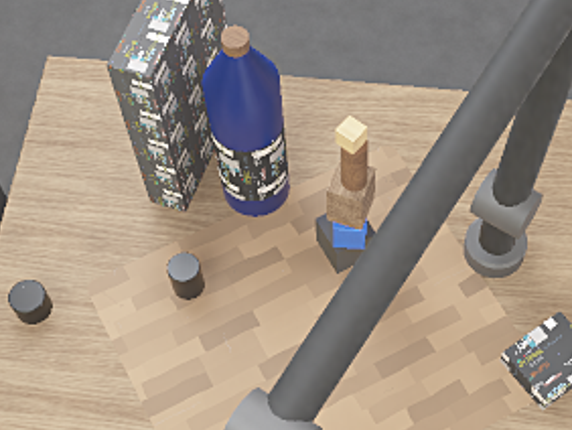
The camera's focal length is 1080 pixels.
how far between the bottle seen at (x=246, y=126) and the box seen at (x=171, y=74)
Give it in m.
The estimated distance from the box seen at (x=171, y=74) to the bottle seen at (x=246, y=126) is 0.1 m.
What's the distance to the bottle seen at (x=246, y=126) from the camera position (m)?
The distance between the lens and the bottle seen at (x=246, y=126) is 1.2 m.
How far away does the box seen at (x=171, y=74) sit from the point where this was shot (m)?
The camera depth at the box seen at (x=171, y=74) is 1.2 m.
How far off is the point at (x=248, y=410) from the point at (x=516, y=211) (m)?
The distance from the point at (x=516, y=211) to the point at (x=248, y=410) is 0.5 m.
What's the depth to the block seen at (x=349, y=201) (m)?
In this image, the depth of the block seen at (x=349, y=201) is roughly 1.2 m.
Work out how far the point at (x=248, y=410) is from the camera's viewpoint. Give it in m.
Relative to the camera, the point at (x=248, y=410) sits at a depth of 0.9 m.
How much further from the camera does the point at (x=179, y=167) appear to be than the point at (x=368, y=272) (m)?
Relative to the camera, the point at (x=179, y=167) is deeper than the point at (x=368, y=272) by 0.4 m.
For this image, determine the depth of the point at (x=516, y=211). Give it in m.
The camera's distance to the point at (x=516, y=211) comes out to 1.2 m.
